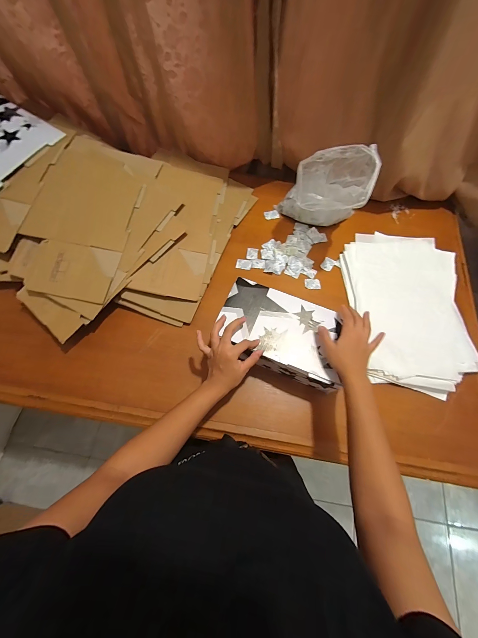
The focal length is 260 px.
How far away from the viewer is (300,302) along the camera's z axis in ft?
1.817

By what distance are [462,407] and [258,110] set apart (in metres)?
0.840

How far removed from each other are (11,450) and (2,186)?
1.237 metres

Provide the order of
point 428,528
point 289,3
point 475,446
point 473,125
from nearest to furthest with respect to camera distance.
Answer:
point 289,3, point 475,446, point 473,125, point 428,528

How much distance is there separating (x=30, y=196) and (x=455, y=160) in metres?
1.097

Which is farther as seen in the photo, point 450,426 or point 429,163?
point 429,163

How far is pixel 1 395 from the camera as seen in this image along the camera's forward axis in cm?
59.1

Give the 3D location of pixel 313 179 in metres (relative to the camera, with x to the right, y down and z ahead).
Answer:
(0.193, -0.359, 0.668)

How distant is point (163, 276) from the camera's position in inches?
25.58

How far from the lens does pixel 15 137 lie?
701mm

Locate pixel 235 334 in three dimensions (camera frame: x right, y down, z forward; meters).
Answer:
(-0.007, 0.031, 0.524)

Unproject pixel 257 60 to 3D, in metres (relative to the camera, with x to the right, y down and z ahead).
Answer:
(0.038, -0.541, 0.544)

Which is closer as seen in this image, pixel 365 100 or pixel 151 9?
pixel 151 9

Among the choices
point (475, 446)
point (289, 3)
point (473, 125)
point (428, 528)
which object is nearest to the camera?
point (289, 3)

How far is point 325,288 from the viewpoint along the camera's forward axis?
68.5 cm

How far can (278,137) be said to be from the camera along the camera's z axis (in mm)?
698

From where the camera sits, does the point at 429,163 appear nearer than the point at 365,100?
No

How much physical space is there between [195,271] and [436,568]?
1535 mm

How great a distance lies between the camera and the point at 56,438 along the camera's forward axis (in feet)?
4.257

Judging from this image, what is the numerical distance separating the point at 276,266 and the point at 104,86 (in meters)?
0.674

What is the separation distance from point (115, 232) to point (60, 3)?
472 millimetres

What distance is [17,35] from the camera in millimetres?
620

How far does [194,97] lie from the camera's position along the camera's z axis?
648 mm
